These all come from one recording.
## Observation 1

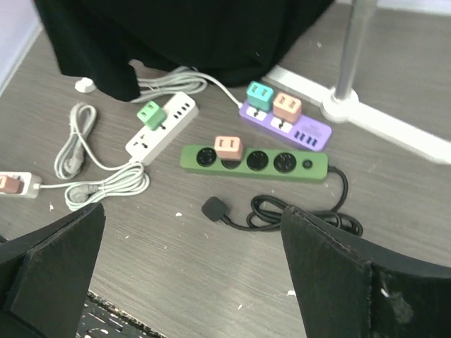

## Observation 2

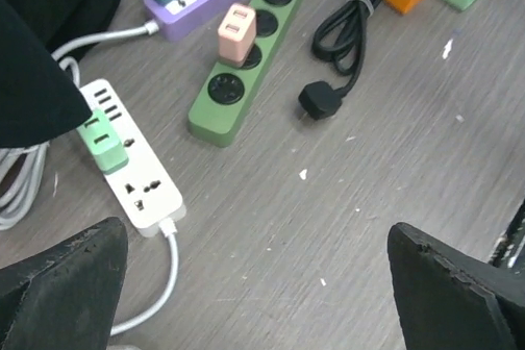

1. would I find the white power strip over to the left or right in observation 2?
left
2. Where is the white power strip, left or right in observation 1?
left
